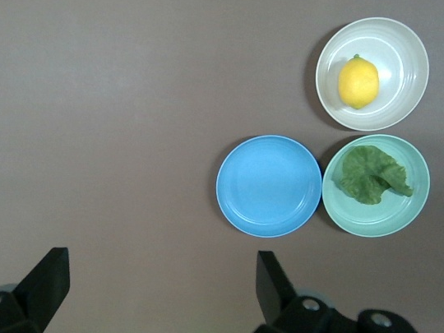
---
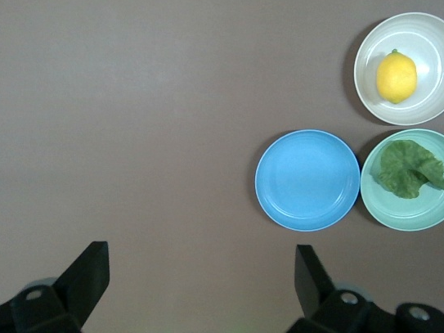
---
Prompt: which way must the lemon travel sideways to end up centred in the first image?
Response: Left

